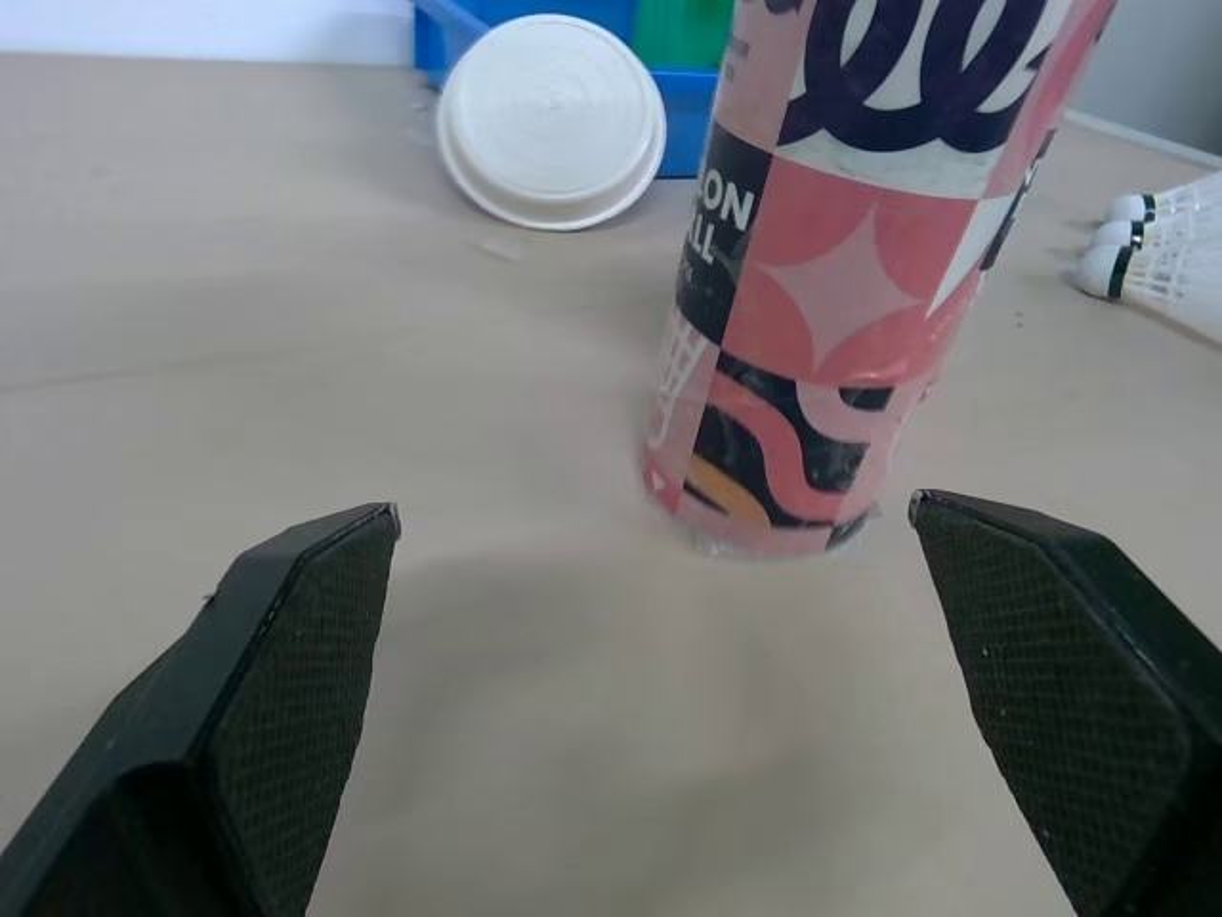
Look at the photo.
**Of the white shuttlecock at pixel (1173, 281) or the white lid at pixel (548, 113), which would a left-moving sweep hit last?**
the white lid

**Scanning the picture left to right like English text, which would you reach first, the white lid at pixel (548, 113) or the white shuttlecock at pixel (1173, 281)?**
the white lid

